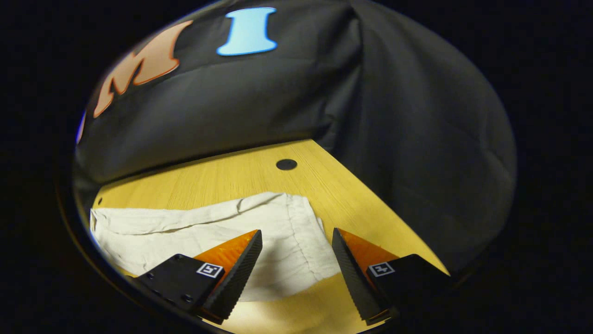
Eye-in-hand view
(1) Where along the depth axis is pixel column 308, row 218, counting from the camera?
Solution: The camera is 8 inches from pixel column 308, row 218.
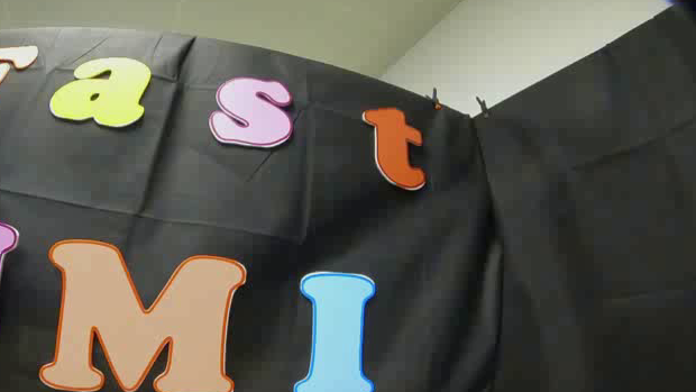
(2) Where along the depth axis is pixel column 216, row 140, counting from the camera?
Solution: The camera is 31 inches from pixel column 216, row 140.
